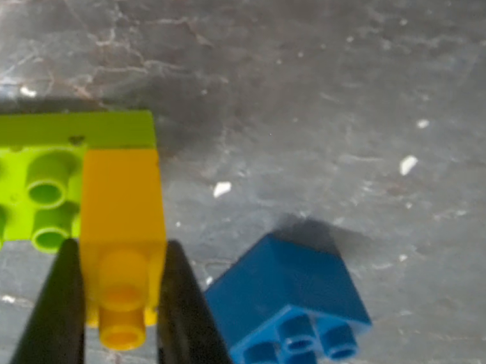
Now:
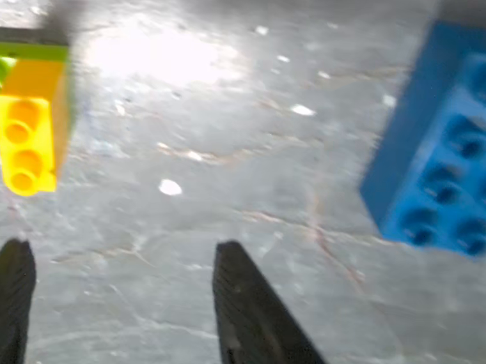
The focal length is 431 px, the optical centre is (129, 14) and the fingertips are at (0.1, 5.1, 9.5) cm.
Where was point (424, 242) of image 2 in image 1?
out of view
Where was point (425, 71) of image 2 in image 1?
[246, 269]
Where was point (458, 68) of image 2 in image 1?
[277, 311]
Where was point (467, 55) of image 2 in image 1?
[287, 305]
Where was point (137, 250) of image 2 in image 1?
out of view
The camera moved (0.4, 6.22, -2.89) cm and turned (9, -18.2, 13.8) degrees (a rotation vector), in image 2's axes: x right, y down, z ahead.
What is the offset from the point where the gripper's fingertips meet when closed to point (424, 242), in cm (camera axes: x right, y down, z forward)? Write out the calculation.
In image 1: out of view, so can't triangulate
Depth by eye ≈ 13.1 cm
Right of the camera ≈ 9.0 cm
Down from the camera ≈ 6.5 cm
Offset = (right, down, depth) - fingertips = (9.0, 6.5, 13.1) - (0.1, 5.1, 9.5) = (8.9, 1.4, 3.6) cm
Would closing now pinch that exact spot? no
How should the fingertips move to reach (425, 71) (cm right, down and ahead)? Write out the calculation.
In image 1: (246, 269)
Lens distortion: small
Without the rotation = (246, 269) rotated by (-9, 18.2, -13.8) degrees = (533, 367)
Disparity in y = 367 - 71 = 296 px
Pixels from centre = 367 - 14 = 353 px
Depth = (focal length · move down - pixels from centre · move ahead) / disparity = (431 · 6.22 - 353 · (-2.89)) / 296 = (2680.82 - (-1020.17)) / 296 = 3700.99 / 296 = 12.5 cm
Right of the camera = (x - centre x) · depth / focal length = (425 - 129) · 12.5 / 431 = 8.6 cm
Down from the camera = (y - centre y) · depth / focal length = (71 - 14) · 12.5 / 431 = 1.7 cm
Offset = (right, down, depth) - fingertips = (8.6, 1.7, 12.5) - (0.1, 5.1, 9.5) = (8.5, -3.4, 3.0) cm
Would closing now pinch that exact spot? no
